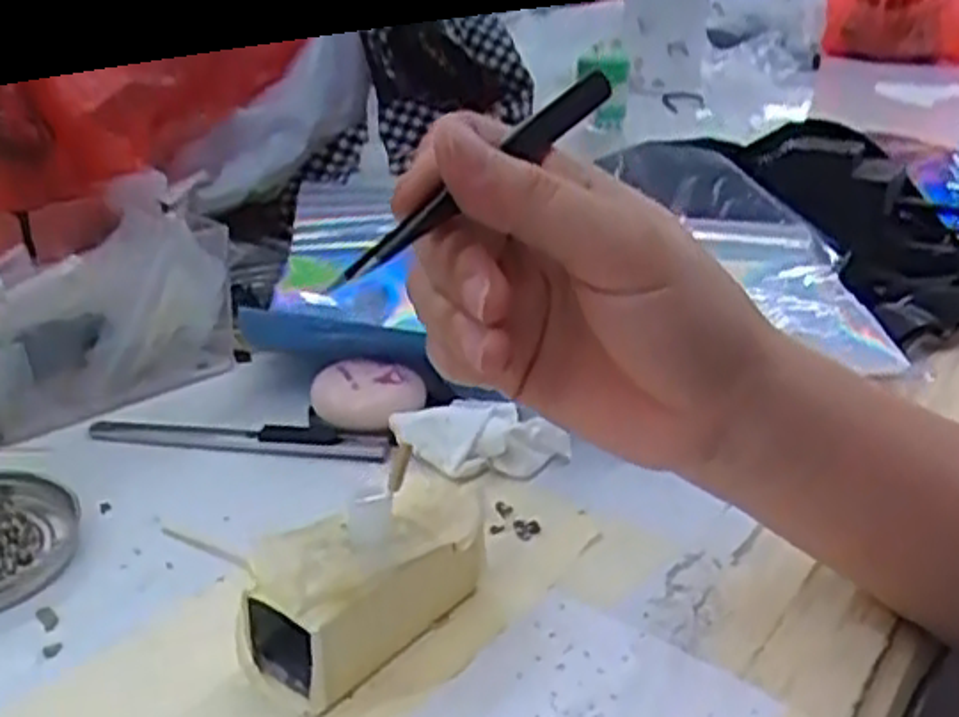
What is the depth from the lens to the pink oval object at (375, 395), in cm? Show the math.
Edges: (309, 394), (427, 394)
Physical size across the view ≈ 5.1 cm
Apparent size = 427 - 309 = 118 px
Focal length ≈ 1020 px
Depth = focal length · physical size / apparent size = 1020 · 5.1 / 118 = 44.1 cm
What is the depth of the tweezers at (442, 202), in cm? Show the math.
Edges: (328, 291), (608, 80)
Physical size across the view ≈ 9.5 cm
Apparent size = √((608 - 328)² + (291 - 80)²) = 351 px
Depth = focal length · physical size / apparent size = 1020 · 9.5 / 351 = 27.6 cm
